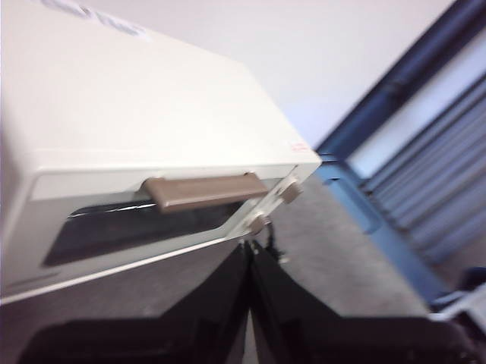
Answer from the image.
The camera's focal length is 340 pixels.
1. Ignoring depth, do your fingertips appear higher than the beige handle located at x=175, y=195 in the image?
nope
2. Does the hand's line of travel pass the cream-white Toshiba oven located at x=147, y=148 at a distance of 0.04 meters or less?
nope
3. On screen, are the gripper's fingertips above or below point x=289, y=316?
above
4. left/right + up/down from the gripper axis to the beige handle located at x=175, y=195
left: 5.8 centimeters; down: 3.1 centimeters
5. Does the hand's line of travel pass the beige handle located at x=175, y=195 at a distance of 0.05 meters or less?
nope
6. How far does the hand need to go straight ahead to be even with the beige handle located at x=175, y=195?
about 14.1 centimeters
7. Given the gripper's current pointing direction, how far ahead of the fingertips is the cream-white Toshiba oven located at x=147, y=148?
about 15.0 centimeters
